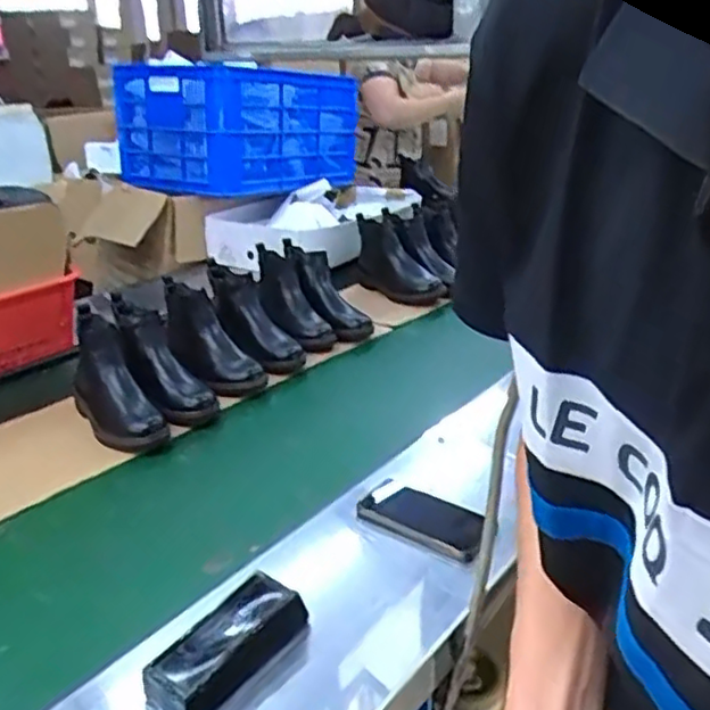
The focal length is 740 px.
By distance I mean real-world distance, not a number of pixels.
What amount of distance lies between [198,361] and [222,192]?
2.046ft

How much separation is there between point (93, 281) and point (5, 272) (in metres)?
0.745

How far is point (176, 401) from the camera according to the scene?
1133 mm

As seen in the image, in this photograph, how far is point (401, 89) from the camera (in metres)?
2.136

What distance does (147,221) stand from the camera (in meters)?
1.640

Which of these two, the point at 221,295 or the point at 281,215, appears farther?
the point at 281,215

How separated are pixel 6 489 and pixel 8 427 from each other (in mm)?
97

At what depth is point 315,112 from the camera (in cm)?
183.8

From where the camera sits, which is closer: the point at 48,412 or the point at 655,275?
the point at 655,275

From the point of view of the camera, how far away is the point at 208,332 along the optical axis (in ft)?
4.026

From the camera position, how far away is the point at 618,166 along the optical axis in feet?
0.830

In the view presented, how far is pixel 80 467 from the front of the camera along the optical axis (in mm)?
1223

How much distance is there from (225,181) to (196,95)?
0.633ft

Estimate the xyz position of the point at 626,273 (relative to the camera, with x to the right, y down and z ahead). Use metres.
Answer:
(0.095, -0.028, 0.259)

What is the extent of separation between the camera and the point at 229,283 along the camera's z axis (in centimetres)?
131.8

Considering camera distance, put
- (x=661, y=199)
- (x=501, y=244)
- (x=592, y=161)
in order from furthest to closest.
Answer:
(x=501, y=244) → (x=592, y=161) → (x=661, y=199)

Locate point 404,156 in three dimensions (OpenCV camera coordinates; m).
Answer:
(0.153, -0.612, 2.285)

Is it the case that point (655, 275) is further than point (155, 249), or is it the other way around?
point (155, 249)

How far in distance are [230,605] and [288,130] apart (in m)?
1.324

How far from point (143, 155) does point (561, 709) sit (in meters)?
1.558

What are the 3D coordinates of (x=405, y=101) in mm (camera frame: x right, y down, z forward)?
(147, -737, 2158)

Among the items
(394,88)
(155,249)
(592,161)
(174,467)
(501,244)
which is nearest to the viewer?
(592,161)

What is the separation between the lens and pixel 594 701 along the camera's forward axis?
409 mm
